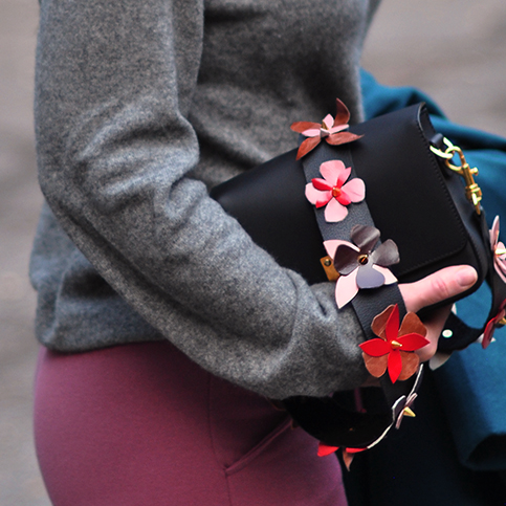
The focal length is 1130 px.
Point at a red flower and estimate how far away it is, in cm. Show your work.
Pixel: (394, 345)
Endpoints: (380, 376), (408, 313)
Span in pixels = sqrt((408 - 380)^2 + (376 - 313)^2) = 69 px
True span ≈ 5.1 cm
Distance = focal length * true span / span in pixels = 1130 * 5.1 / 69 = 83.5 cm
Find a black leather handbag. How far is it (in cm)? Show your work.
Pixel: (399, 215)
Endpoints: (361, 447), (377, 117)
Span in pixels = sqrt((377 - 361)^2 + (447 - 117)^2) = 330 px
True span ≈ 25.9 cm
Distance = focal length * true span / span in pixels = 1130 * 25.9 / 330 = 88.7 cm
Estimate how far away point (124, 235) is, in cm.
81.7
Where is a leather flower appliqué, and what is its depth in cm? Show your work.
Pixel: (361, 262)
Endpoints: (335, 302), (380, 234)
Span in pixels = sqrt((380 - 335)^2 + (302 - 234)^2) = 82 px
True span ≈ 6.2 cm
Distance = focal length * true span / span in pixels = 1130 * 6.2 / 82 = 85.4 cm
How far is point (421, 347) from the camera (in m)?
0.862
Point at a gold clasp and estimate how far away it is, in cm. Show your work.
Pixel: (462, 171)
Endpoints: (443, 138), (480, 213)
Span in pixels = sqrt((480 - 443)^2 + (213 - 138)^2) = 84 px
True span ≈ 6.6 cm
Distance = focal length * true span / span in pixels = 1130 * 6.6 / 84 = 88.8 cm
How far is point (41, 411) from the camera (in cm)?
93.8
